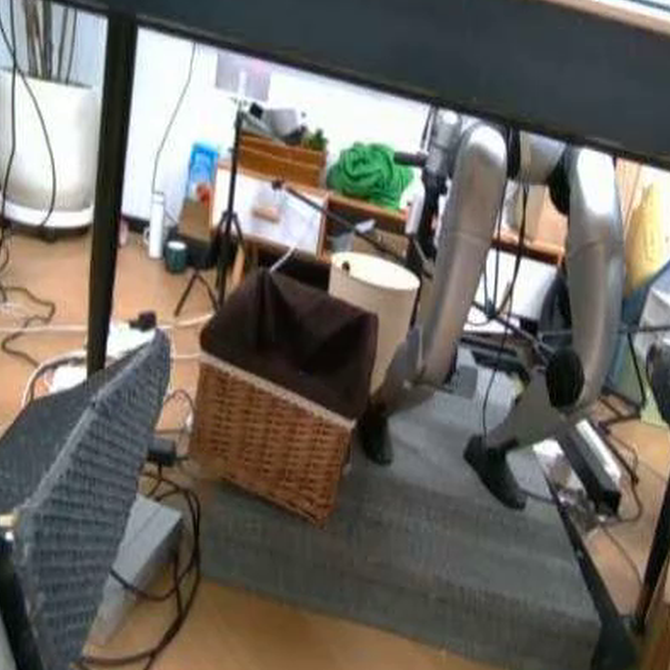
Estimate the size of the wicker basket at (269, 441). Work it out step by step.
Actual size ≈ 28.9 cm
Edge pixels: (196, 406), (340, 475)
Size in pixels = √((340 − 196)² + (475 − 406)²) = 160 px
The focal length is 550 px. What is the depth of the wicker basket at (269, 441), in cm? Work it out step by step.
Distance from the camera = focal length × actual size ÷ size in pixels = 550 × 28.9 ÷ 160 = 99.3 cm
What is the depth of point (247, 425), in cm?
102.8
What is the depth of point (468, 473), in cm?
133.0
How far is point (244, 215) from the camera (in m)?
2.323
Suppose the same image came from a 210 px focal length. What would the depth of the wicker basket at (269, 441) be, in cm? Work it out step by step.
Distance from the camera = focal length × actual size ÷ size in pixels = 210 × 28.9 ÷ 160 = 37.9 cm
